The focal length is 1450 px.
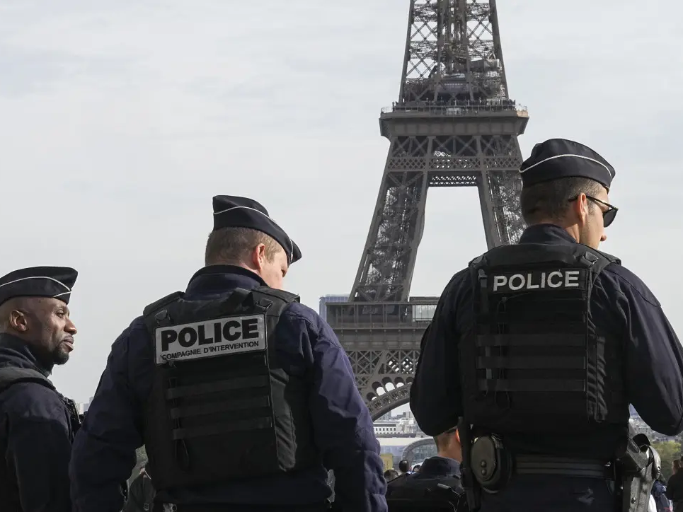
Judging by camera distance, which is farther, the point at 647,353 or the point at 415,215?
the point at 415,215

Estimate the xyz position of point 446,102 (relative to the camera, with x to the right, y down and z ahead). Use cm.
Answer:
(419, -614, 5824)

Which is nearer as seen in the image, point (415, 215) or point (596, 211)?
point (596, 211)

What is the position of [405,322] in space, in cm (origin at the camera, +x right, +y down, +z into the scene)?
(247, 259, 5632)

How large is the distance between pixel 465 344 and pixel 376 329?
5012 centimetres

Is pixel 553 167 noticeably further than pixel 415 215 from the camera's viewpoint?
No

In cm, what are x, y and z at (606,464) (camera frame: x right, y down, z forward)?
(103, 81, 564)

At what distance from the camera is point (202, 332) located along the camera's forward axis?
5931 mm

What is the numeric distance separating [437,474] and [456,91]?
52083mm

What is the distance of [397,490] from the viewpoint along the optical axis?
7395mm

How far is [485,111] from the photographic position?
189 feet

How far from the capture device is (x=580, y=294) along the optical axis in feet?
18.7

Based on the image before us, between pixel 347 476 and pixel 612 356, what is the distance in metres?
1.14

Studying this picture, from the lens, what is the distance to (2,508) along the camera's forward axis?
6.52 m

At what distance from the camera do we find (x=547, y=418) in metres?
5.66

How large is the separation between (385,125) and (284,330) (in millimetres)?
52117

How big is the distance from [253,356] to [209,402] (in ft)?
0.85

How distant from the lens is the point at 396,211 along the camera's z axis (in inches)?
2272

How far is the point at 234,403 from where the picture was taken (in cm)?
584

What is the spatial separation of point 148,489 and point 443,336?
4816mm

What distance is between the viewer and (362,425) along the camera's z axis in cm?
566
